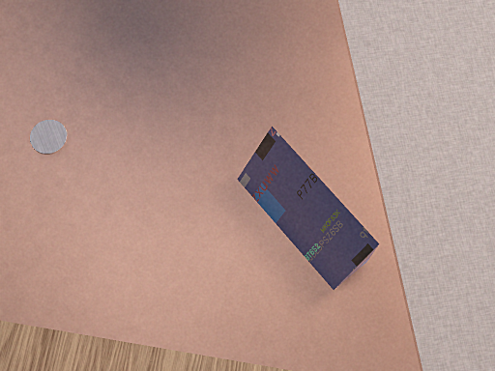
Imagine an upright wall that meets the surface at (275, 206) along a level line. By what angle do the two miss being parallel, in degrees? 31 deg
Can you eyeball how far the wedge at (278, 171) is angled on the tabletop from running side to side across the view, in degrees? 51 deg
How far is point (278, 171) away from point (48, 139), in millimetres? 162 millimeters
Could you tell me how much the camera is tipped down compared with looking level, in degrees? 71 deg
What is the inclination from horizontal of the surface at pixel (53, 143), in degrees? 0 deg
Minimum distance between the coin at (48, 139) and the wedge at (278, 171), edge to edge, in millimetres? 120 millimeters
